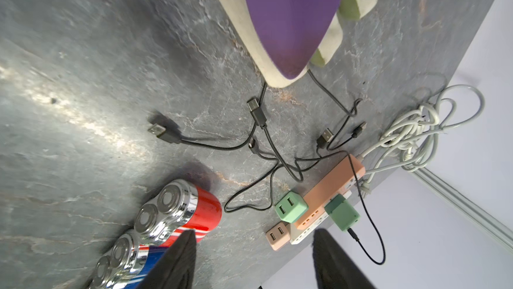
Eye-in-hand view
Please tell me the depth of the whole peach power strip as seen from the camera. (in millimetres)
approx. 353 millimetres
From the tips of the fingers, how far forward along the approach axis is the pink charger (millimetres)?
approx. 184 millimetres
How much do the fingers need to go left or right to get in line with the pink charger (millimetres)?
51 millimetres to the right
Relative to the gripper, is the whole peach power strip on the left? Answer yes or no.
no
